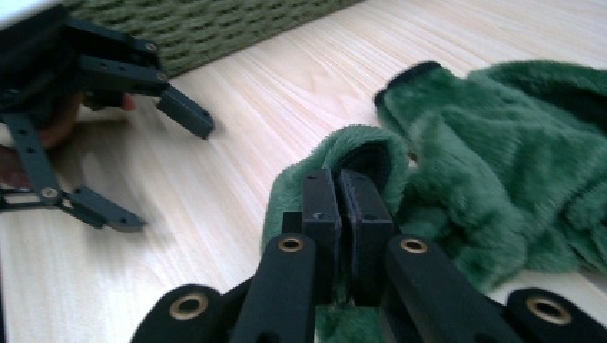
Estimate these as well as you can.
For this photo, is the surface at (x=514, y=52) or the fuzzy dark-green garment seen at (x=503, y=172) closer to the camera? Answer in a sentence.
Looking at the surface at (x=514, y=52) and the fuzzy dark-green garment seen at (x=503, y=172), the camera sits closer to the fuzzy dark-green garment seen at (x=503, y=172).

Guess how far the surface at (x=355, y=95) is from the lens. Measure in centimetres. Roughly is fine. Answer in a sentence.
Along the camera's viewing axis, the surface at (x=355, y=95) is 25 centimetres out.

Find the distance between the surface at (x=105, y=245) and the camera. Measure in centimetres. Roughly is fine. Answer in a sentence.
Measured from the camera, the surface at (x=105, y=245) is 19 centimetres away.

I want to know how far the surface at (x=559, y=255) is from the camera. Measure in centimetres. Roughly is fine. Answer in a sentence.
In this image, the depth of the surface at (x=559, y=255) is roughly 14 centimetres.

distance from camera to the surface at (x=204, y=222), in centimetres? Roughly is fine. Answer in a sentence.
The camera is separated from the surface at (x=204, y=222) by 19 centimetres.

